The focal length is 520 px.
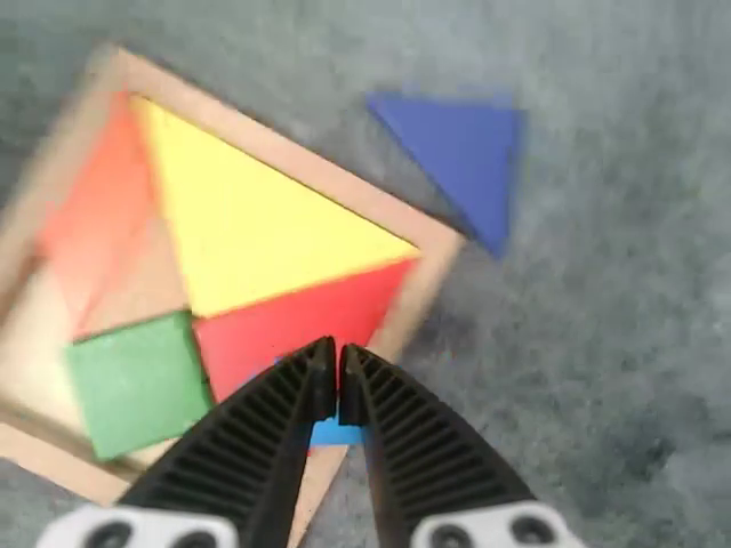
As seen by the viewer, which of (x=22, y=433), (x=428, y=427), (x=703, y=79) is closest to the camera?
(x=428, y=427)

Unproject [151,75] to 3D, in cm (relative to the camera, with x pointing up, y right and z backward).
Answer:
(5.7, -6.2, -15.6)

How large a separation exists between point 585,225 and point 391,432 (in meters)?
0.111

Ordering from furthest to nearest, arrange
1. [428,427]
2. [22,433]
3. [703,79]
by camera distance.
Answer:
[703,79] > [22,433] > [428,427]

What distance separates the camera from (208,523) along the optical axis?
0.072m

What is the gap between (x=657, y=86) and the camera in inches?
6.77

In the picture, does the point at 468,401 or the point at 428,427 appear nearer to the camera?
the point at 428,427

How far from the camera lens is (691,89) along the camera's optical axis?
17.3 cm

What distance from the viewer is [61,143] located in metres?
0.155

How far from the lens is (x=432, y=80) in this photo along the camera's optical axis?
0.168 m

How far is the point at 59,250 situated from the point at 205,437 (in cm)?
9.6

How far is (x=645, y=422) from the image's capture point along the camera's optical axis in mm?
172

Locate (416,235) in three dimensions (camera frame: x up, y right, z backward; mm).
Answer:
(10, 17, -159)

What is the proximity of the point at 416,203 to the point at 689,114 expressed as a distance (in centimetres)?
9.6

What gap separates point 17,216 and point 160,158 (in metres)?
0.045

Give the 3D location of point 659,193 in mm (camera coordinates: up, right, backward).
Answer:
(24, 99, -172)

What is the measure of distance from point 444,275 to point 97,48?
0.130 m

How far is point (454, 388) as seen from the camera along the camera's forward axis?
0.553 ft

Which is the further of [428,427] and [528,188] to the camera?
[528,188]

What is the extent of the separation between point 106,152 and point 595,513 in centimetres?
19.1

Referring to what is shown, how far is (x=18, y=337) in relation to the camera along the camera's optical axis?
0.521 feet

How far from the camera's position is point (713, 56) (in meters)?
0.173
